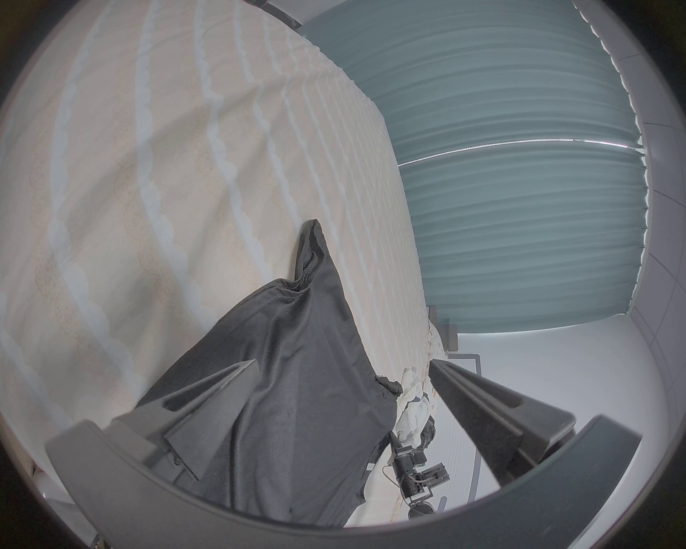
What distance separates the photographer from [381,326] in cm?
47.4

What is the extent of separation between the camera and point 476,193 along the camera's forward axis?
1117mm

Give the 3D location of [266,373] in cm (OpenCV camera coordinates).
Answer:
(-7.6, 9.9, 16.4)

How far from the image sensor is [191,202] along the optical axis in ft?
0.401

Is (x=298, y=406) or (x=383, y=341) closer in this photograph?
(x=298, y=406)

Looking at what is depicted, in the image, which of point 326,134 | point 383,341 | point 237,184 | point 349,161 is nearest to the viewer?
point 237,184

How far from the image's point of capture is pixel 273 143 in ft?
0.659

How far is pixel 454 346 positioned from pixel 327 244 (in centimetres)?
186.1

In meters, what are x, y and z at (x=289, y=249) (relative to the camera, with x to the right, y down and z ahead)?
(-0.064, -0.030, 0.220)

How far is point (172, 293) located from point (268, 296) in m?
0.090

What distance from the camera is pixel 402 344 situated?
0.661 metres

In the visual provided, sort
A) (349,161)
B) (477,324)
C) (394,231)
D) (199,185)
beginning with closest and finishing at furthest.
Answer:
(199,185), (349,161), (394,231), (477,324)

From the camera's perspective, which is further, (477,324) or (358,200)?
(477,324)

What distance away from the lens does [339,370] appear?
282mm

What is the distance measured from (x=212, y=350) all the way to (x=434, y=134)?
5.240ft

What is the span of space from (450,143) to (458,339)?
5.844ft

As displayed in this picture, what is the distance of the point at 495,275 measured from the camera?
1.314 meters

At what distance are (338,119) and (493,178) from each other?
1.309 meters

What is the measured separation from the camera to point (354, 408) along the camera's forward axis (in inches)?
12.24

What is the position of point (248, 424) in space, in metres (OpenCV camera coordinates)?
(-0.091, 0.146, 0.137)

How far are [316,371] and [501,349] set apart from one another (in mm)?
1976

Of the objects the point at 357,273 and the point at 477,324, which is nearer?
the point at 357,273

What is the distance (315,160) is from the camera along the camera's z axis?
279mm
